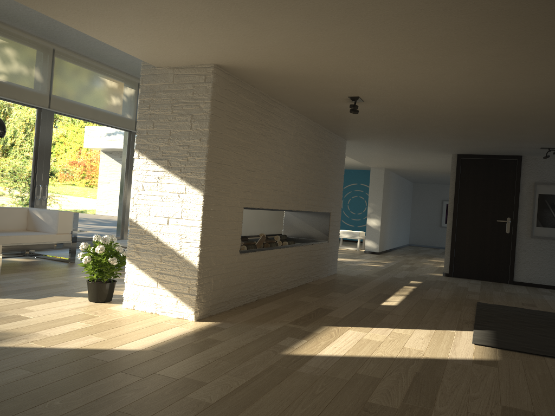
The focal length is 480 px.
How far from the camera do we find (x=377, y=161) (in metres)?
9.51

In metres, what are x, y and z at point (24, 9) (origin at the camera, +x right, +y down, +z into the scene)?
(-3.04, -2.32, 5.79)

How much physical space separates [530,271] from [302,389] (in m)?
5.98

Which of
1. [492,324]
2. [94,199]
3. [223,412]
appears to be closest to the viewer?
[223,412]

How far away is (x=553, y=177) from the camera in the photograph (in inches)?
279

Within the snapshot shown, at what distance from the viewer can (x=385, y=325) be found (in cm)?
395

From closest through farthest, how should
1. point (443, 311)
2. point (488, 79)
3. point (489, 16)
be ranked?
point (489, 16) < point (488, 79) < point (443, 311)

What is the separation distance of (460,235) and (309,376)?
5.69 m

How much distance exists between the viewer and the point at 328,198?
254 inches

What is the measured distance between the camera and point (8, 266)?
5.45 meters

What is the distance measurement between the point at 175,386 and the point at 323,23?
2071 mm

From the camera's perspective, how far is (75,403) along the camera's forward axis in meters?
2.07

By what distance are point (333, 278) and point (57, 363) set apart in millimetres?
4405

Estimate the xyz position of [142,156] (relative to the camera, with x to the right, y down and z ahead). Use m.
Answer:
(-1.09, -0.37, 3.88)

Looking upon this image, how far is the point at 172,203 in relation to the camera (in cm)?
374

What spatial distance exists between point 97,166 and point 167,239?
4.94 metres

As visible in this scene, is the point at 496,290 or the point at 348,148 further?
the point at 348,148

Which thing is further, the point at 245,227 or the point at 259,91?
the point at 245,227

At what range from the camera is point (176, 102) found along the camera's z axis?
376 centimetres

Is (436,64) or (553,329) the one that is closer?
(436,64)

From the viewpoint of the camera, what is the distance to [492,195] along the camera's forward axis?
7431mm

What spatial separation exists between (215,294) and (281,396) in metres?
1.65

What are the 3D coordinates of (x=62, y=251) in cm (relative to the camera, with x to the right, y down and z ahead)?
(-320, 74, 716)
